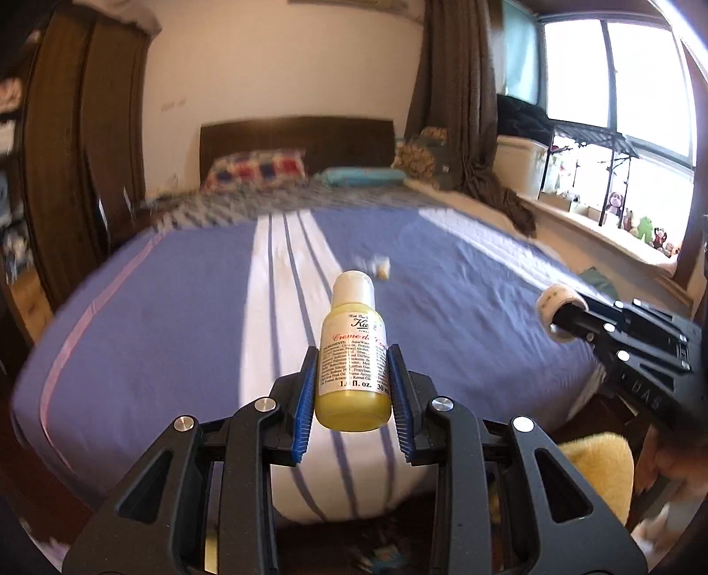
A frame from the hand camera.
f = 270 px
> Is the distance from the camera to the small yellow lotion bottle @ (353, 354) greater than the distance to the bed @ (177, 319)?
no
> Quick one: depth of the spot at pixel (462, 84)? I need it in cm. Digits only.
123.0
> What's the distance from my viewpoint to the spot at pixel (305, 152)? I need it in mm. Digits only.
1785
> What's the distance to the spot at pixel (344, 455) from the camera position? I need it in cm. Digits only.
25.4
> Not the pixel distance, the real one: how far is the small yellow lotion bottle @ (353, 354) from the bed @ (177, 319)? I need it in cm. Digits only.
43.8
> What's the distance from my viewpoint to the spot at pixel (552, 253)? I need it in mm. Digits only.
822
